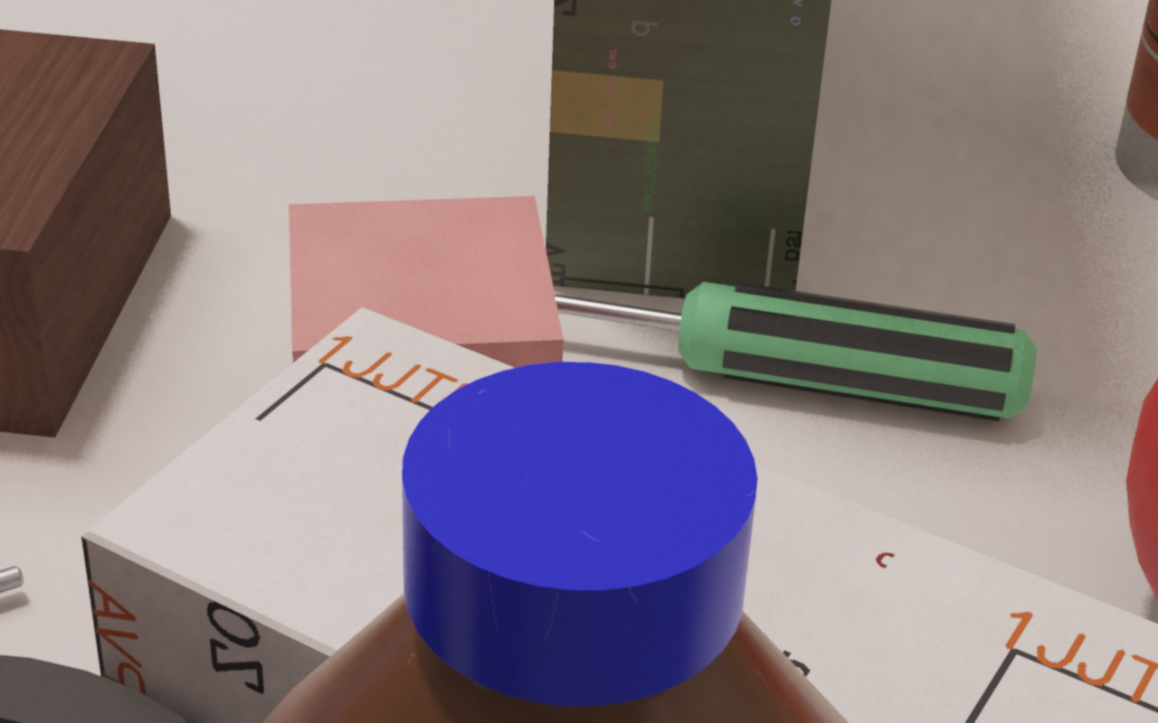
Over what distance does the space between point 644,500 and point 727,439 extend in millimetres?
11

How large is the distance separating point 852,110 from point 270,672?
0.963 ft

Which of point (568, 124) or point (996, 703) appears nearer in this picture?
point (996, 703)

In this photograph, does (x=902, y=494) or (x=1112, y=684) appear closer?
(x=1112, y=684)

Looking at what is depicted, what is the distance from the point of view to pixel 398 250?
0.385 meters

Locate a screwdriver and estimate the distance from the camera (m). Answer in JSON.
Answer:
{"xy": [843, 347], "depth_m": 0.421}

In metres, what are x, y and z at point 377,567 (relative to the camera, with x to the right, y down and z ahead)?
(-0.028, 0.028, 0.283)

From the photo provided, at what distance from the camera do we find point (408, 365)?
32.0cm

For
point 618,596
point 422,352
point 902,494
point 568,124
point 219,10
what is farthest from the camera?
point 219,10

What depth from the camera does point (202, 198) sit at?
0.485m

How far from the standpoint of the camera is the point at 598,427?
0.587 feet

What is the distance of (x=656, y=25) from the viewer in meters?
0.419

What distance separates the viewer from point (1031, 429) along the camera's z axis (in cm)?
42.6

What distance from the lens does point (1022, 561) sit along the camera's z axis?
0.394 meters

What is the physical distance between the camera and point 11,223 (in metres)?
0.393

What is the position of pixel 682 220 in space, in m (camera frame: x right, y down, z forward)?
(0.022, -0.030, 0.446)

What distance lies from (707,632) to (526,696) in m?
0.016
